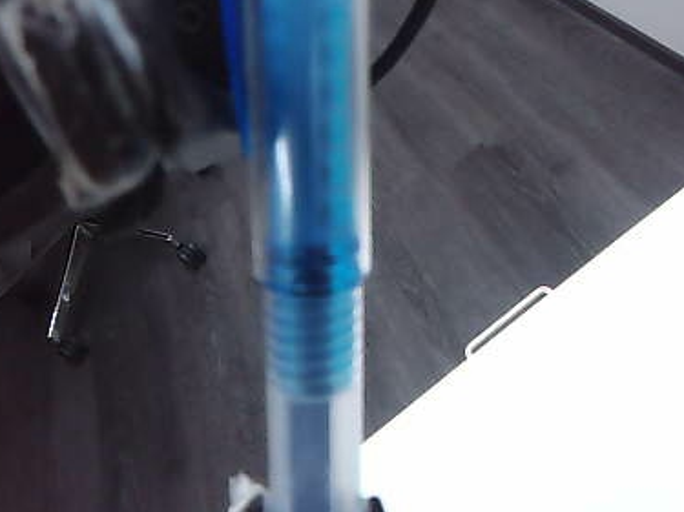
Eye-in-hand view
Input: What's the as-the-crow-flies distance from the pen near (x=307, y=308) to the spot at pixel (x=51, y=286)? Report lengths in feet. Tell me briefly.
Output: About 9.5 feet, straight-line.
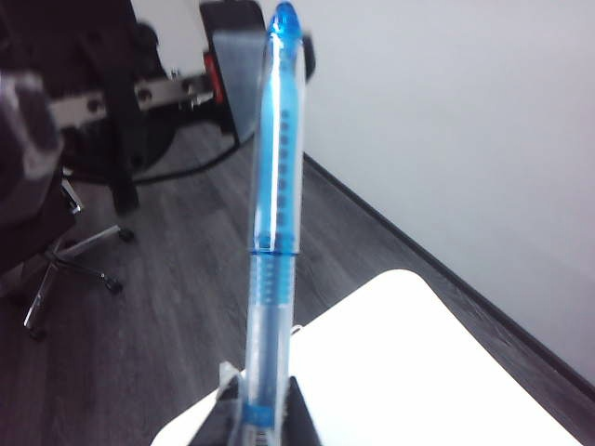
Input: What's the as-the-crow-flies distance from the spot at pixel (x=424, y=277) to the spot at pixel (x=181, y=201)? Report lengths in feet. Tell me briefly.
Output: About 5.5 feet, straight-line.
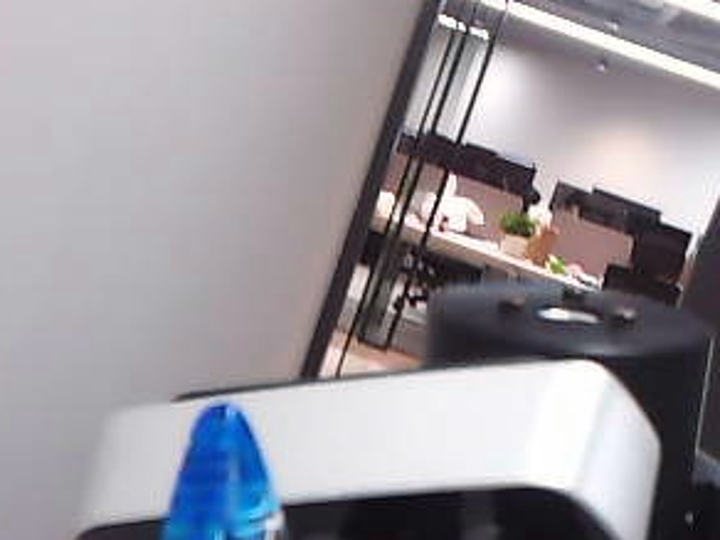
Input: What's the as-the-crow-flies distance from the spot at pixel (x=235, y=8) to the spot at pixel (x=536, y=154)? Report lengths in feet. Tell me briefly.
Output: About 6.2 feet, straight-line.
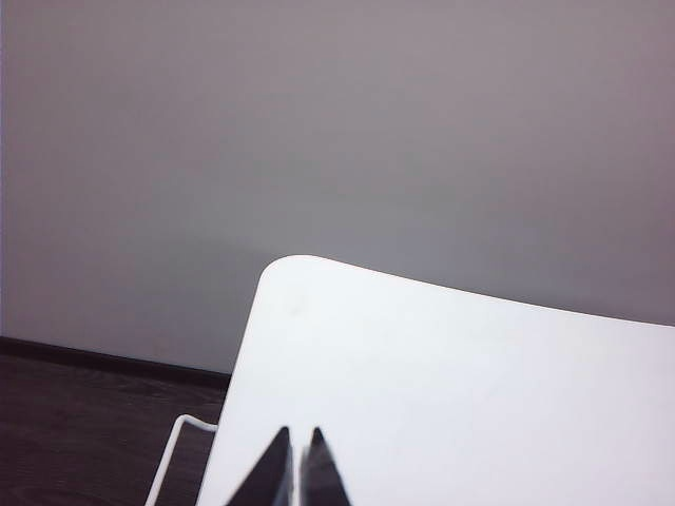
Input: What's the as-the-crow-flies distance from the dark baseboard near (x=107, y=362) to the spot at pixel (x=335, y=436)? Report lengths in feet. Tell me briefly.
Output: About 3.2 feet, straight-line.
